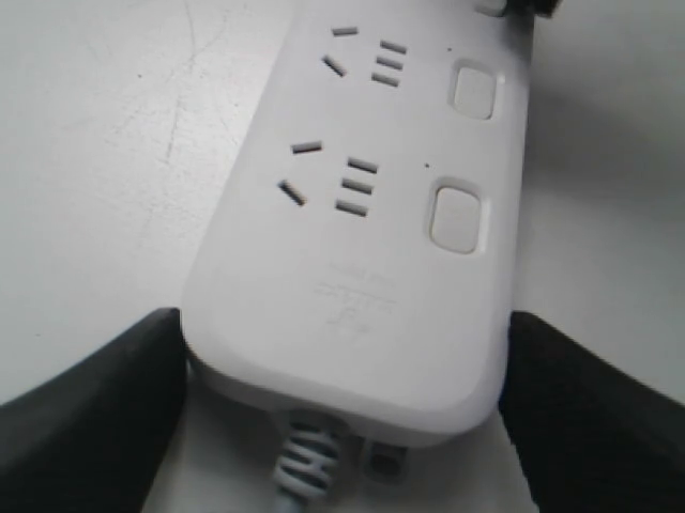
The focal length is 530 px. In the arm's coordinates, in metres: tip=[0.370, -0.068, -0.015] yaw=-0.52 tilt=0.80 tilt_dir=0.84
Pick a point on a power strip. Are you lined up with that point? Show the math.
Power strip: pixel (364, 246)
Where the gripper would land if lowered vertically: (348, 373)
Error right in the image ≈ -0.001 m
Error up in the image ≈ 0.024 m
Image right, in the arm's axes = (cos(yaw), sin(yaw)) = (cos(-0.52), sin(-0.52)) = (0.868, -0.497)
Image up, in the arm's axes = (-sin(yaw), cos(yaw)) = (0.497, 0.868)
Move = error right × image right + error up × image up = -0.001 × (0.868, -0.497) + 0.024 × (0.497, 0.868) = (0.011, 0.021) m
Goal = tip + move = (0.370, -0.068) + (0.011, 0.021) = (0.381, -0.047) m
Length of the move = √(0.011² + 0.021²) = 0.024 m
Lined up (within 0.02 m)? 0.024 ≥ 0.02, so no
